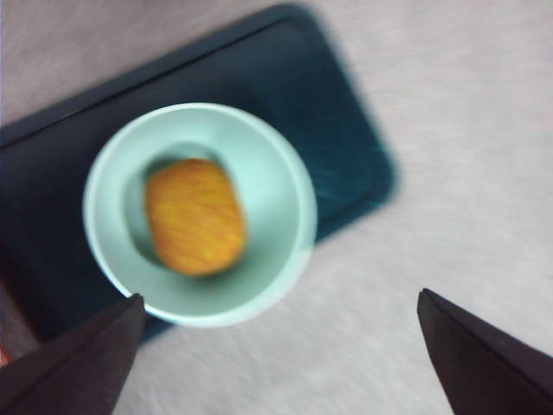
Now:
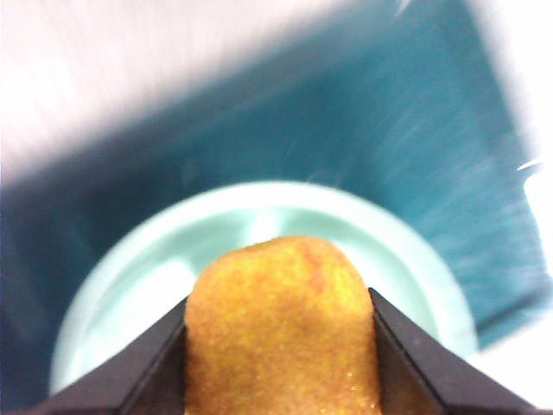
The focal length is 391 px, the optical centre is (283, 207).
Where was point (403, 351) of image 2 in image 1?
on the gripper
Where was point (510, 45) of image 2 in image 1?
[350, 45]
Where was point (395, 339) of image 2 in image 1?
on the gripper
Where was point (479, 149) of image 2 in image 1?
[335, 105]
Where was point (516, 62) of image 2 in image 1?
[354, 55]
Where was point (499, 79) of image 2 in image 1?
[344, 65]
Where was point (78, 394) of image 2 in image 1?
on the gripper
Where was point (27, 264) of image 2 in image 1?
[54, 171]
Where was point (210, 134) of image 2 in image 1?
[171, 92]
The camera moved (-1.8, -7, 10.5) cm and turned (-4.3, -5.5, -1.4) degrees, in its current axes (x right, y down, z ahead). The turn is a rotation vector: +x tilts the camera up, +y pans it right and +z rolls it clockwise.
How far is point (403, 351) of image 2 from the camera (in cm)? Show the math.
In image 1: it moves with the camera, so can't triangulate
Depth ≈ 8.6 cm
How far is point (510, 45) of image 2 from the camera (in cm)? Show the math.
In image 1: (350, 45)
Lens distortion: small
With the camera's turn undone = (350, 45) rotated by (4.3, 5.5, 1.4) degrees = (397, 8)
Parallax in x = 397 − 510 = -113 px
Pixels from centre = 397 − 283 = 114 px
Depth = (focal length × move right − pixels from centre × move ahead) ÷ parallax = (391 × (-1.8) − 114 × 10.5) ÷ (-113) = (-703.8 − 1197) ÷ (-113) = -1900.8 ÷ (-113) = 16.8 cm
